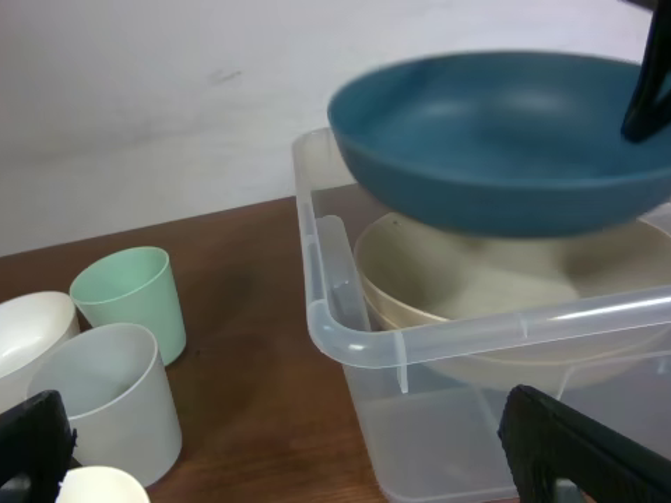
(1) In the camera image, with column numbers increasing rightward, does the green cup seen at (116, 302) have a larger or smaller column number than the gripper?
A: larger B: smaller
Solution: B
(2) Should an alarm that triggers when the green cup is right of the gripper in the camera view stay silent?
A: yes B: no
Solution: A
